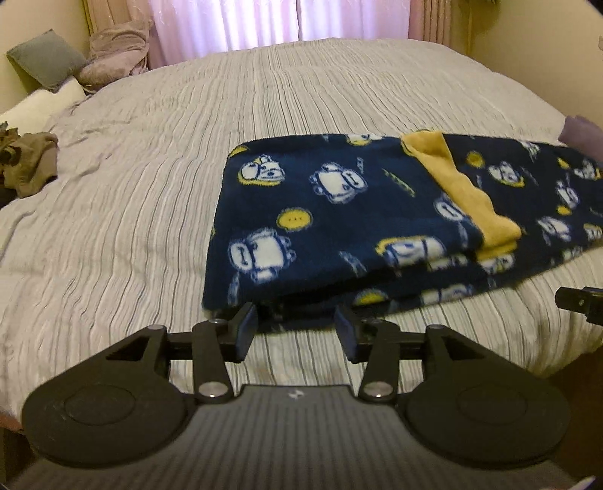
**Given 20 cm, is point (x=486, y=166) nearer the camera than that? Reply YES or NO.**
NO.

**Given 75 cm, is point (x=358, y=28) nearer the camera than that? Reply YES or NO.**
NO.

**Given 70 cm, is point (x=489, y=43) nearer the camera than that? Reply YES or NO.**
NO.

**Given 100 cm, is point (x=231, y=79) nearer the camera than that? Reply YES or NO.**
YES.

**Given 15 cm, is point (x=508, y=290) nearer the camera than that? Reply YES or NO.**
NO.

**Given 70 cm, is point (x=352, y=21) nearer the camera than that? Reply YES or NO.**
NO.

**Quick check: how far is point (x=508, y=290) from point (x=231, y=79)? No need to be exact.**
85 cm.

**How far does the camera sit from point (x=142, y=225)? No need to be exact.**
30 cm.

